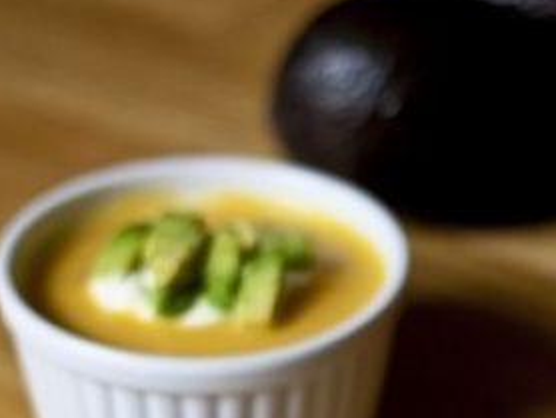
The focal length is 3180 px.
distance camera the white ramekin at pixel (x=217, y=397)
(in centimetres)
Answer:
It's 71.1 cm away.
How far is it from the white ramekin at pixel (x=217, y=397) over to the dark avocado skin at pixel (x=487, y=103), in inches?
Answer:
The distance is about 5.8 in.
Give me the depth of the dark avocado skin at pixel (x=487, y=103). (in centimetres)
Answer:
Roughly 82.1 cm.
